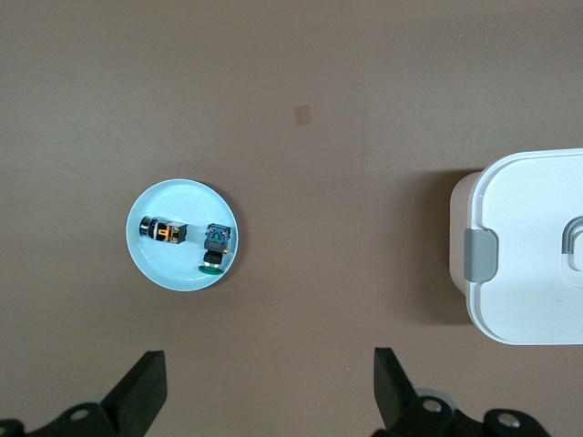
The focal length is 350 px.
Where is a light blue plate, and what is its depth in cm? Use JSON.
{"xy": [185, 200], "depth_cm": 58.2}
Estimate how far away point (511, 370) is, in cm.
59.5
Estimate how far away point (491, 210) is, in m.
0.413
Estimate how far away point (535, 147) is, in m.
0.546
